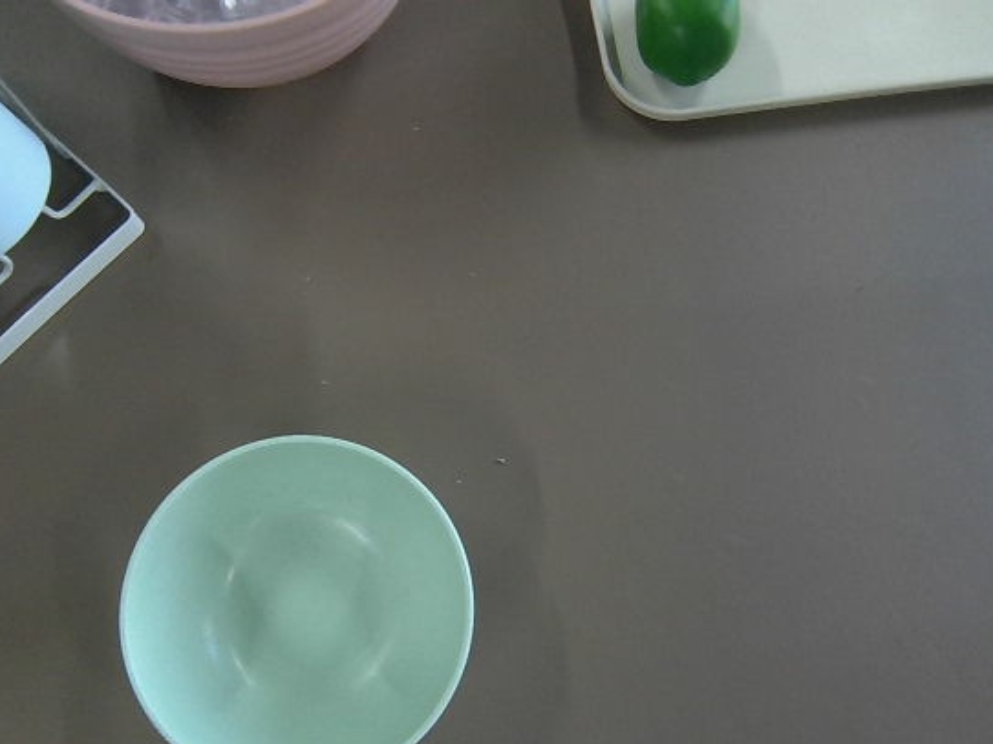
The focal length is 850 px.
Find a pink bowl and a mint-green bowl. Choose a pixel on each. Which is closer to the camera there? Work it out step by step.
Pink bowl: at (227, 28), depth ≈ 33.0 cm
Mint-green bowl: at (295, 611), depth ≈ 37.8 cm
Comparison: 33.0 < 37.8
Closer: pink bowl
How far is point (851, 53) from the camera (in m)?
0.44
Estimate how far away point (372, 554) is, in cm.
38.1
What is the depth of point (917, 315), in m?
0.42
